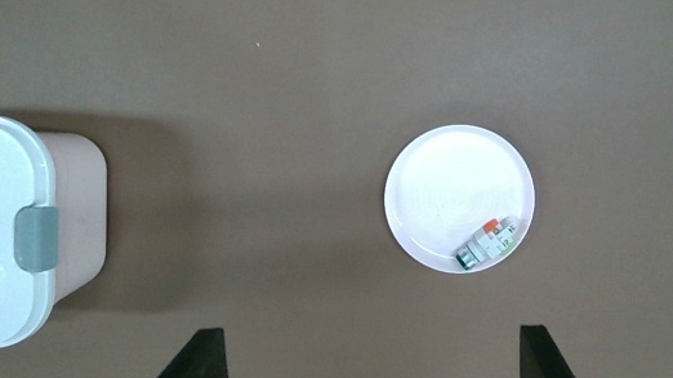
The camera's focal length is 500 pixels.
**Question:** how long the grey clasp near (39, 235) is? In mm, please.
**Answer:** 66 millimetres.

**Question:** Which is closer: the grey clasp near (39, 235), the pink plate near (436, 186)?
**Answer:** the grey clasp

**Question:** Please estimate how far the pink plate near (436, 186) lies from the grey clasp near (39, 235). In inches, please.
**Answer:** approx 16.8 inches

